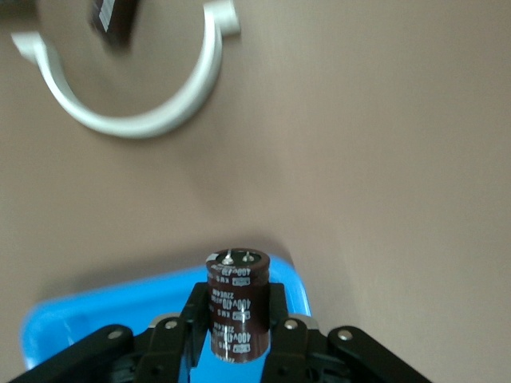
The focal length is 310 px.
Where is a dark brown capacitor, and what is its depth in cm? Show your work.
Position in the image: (236, 307)
Edges: (238, 248), (238, 362)
Size in pixels = 362 - 248 = 114 px
True size ≈ 5.0 cm
Distance = focal length · true size / size in pixels = 310 · 5.0 / 114 = 13.6 cm
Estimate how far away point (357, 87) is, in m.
0.27
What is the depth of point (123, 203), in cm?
29.6
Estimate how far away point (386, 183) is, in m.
0.27
